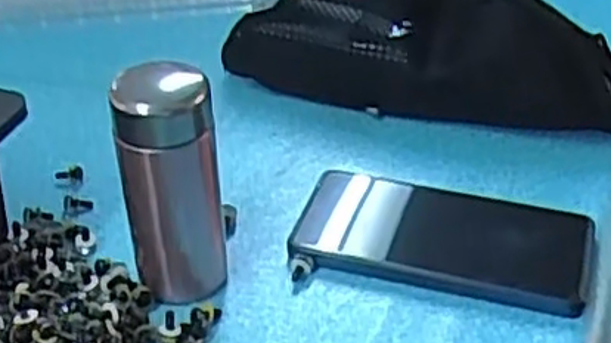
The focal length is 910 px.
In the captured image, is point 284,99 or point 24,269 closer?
point 24,269

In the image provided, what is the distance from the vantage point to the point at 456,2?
641 mm

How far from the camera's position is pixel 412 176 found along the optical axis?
0.581 metres

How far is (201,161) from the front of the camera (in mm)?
460

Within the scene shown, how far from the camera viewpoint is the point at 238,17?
0.666 metres

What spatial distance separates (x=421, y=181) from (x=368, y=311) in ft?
0.378

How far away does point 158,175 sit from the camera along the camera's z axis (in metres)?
0.450

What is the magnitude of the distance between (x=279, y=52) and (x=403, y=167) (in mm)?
126

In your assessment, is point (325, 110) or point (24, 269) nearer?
point (24, 269)

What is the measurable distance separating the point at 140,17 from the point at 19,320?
284mm

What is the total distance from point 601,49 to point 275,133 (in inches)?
9.17

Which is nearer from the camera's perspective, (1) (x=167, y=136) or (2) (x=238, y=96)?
(1) (x=167, y=136)

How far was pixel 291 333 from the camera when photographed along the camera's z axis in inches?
18.97

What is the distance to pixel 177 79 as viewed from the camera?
45.4 cm

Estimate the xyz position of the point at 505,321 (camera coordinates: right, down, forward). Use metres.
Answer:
(0.107, 0.080, 0.487)

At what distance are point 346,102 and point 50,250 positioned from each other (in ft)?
0.778

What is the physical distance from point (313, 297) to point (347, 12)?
0.771 ft

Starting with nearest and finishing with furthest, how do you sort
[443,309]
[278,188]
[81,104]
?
[443,309], [278,188], [81,104]

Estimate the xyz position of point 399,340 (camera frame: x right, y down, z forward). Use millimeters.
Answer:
(49, 89, 477)

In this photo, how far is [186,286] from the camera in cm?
49.8

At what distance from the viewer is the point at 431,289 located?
50.3 centimetres

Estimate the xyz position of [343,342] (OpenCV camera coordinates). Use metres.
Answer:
(0.020, 0.089, 0.477)

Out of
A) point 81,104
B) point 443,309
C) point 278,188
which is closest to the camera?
point 443,309
